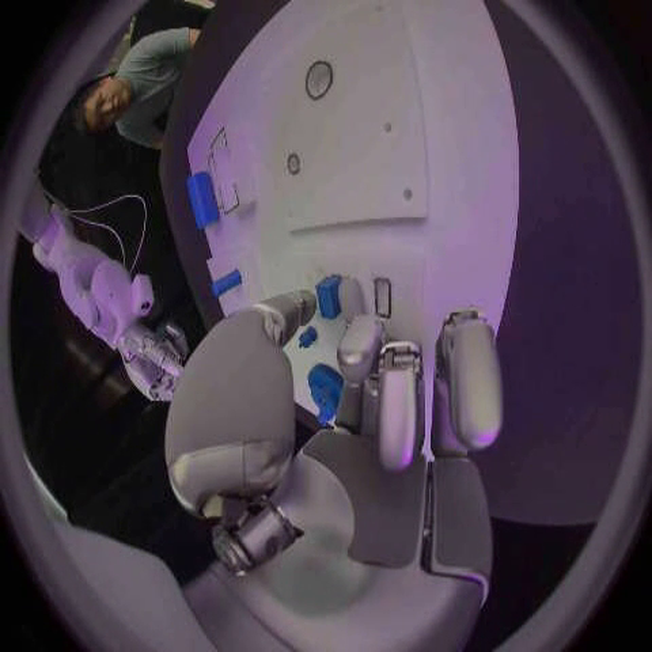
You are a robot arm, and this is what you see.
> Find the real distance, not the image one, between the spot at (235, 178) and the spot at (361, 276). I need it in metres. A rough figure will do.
roughly 0.14 meters
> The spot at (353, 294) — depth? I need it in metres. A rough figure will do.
That's 0.13 meters.
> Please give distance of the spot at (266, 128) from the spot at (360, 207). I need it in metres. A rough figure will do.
Looks like 0.10 meters.
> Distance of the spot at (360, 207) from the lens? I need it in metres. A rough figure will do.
I'd estimate 0.10 meters.
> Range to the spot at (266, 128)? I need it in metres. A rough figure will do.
0.12 meters, roughly.
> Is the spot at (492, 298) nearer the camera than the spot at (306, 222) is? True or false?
true
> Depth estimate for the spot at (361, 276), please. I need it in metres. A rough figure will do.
Close to 0.13 meters.
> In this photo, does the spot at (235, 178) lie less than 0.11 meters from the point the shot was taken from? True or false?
false
